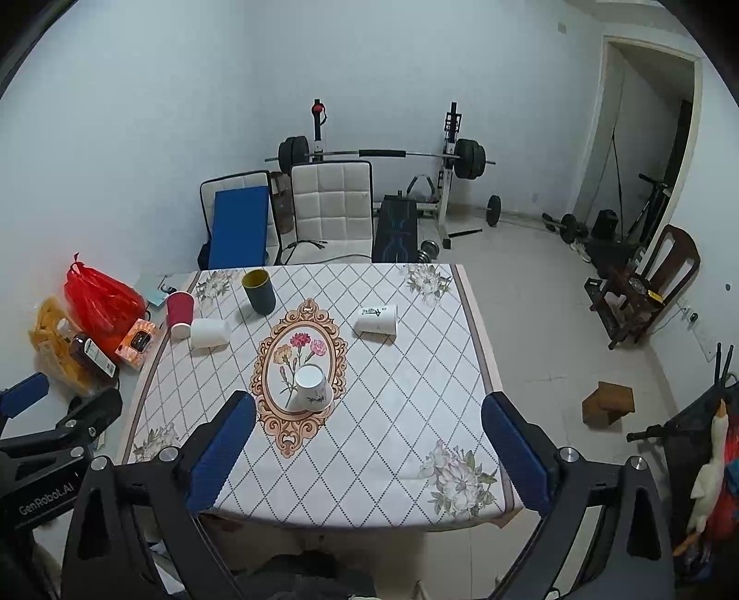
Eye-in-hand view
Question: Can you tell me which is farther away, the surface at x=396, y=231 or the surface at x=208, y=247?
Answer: the surface at x=396, y=231

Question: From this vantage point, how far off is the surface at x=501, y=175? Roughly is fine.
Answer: 2.2 m

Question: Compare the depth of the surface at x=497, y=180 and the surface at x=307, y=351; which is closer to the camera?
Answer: the surface at x=307, y=351

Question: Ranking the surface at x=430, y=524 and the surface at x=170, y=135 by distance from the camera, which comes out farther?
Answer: the surface at x=170, y=135

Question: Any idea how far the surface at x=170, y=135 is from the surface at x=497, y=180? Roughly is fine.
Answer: 2.6 m

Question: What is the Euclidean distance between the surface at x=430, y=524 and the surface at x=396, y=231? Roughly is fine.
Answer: 1.9 m

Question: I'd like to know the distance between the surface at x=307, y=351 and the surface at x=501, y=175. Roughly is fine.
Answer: 2.5 m

